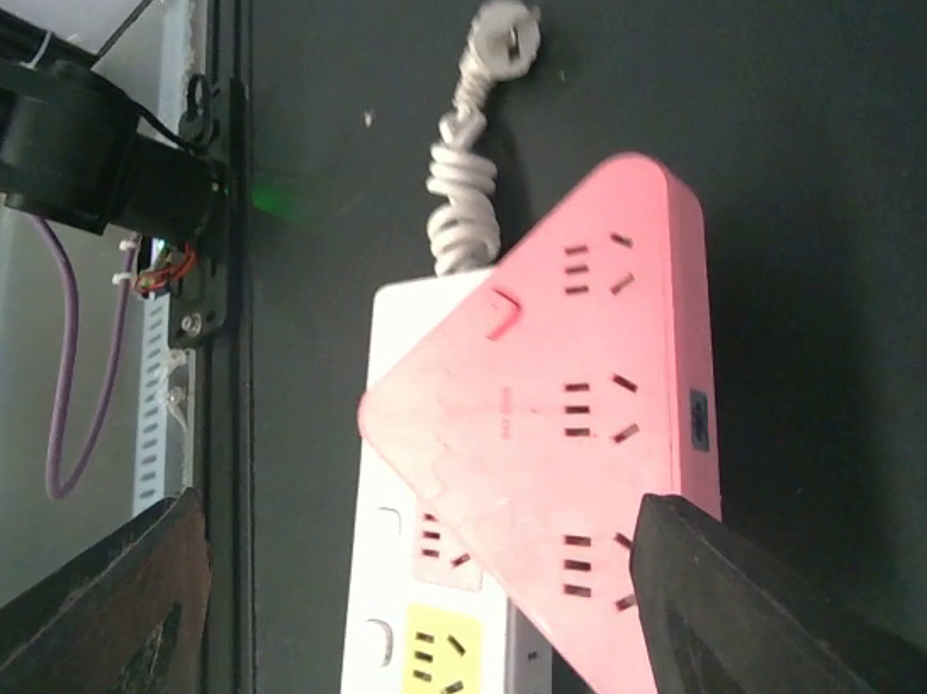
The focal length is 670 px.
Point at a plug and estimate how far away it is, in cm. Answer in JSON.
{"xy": [505, 34], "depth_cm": 29.9}
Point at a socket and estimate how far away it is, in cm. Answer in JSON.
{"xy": [554, 401], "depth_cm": 19.4}
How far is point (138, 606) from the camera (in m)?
0.08
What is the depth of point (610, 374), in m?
0.18
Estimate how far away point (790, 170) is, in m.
0.22
